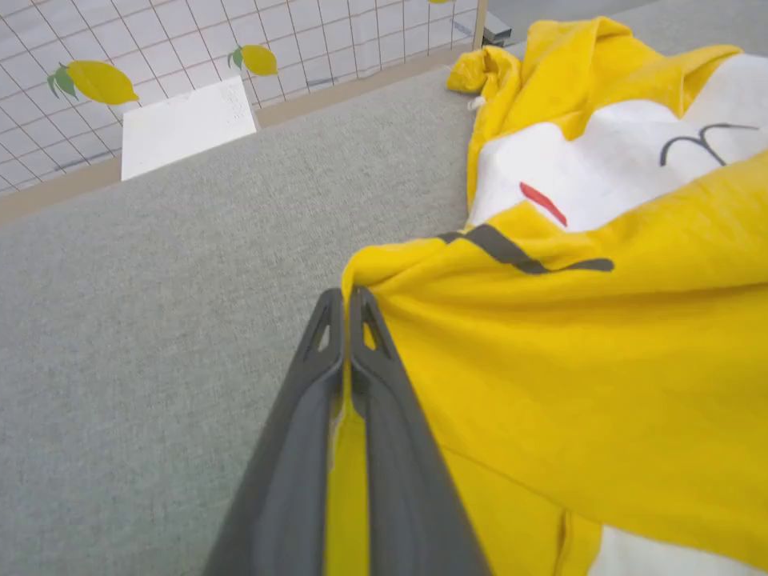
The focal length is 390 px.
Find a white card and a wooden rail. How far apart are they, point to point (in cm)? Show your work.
White card: at (186, 124), depth ~ 62.6 cm
Wooden rail: at (24, 199), depth ~ 73.3 cm
Gap across the image ~ 37.2 cm
Depth gap = 73.3 - 62.6 = 10.7 cm
Total distance = sqrt(gap across the image**2 + depth gap**2) = sqrt(37.2**2 + 10.7**2) = 38.7 cm
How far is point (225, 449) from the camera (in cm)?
14.4
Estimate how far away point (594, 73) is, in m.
0.200
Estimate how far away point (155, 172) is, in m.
0.252
